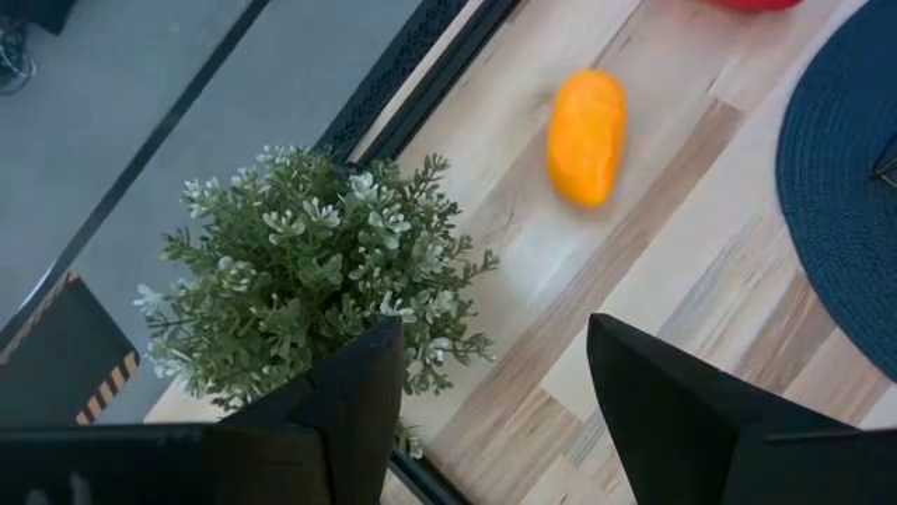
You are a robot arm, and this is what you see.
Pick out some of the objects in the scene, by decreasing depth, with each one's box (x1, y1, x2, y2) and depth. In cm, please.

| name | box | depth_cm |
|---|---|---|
| orange mango | [548, 70, 626, 206] | 33.9 |
| dark blue round placemat | [776, 0, 897, 380] | 33.7 |
| green potted plant | [135, 147, 498, 410] | 21.5 |

